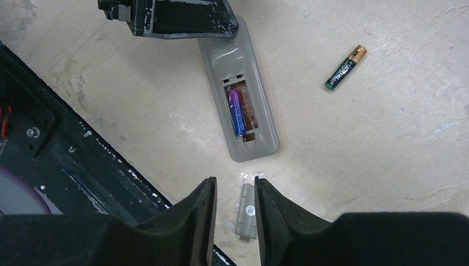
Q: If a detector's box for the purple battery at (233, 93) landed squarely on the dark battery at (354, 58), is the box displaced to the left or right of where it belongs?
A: Right
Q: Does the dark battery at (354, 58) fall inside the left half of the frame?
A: No
